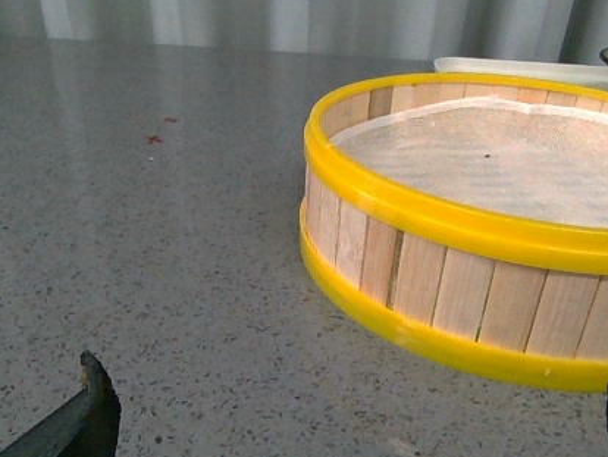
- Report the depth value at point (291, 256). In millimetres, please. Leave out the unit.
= 297
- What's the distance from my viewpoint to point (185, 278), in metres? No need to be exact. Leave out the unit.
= 0.27
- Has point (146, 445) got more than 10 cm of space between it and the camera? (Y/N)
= Y
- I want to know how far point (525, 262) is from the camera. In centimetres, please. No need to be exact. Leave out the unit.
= 20
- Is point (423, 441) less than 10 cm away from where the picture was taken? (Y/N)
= N
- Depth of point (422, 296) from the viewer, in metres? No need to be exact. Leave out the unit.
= 0.22
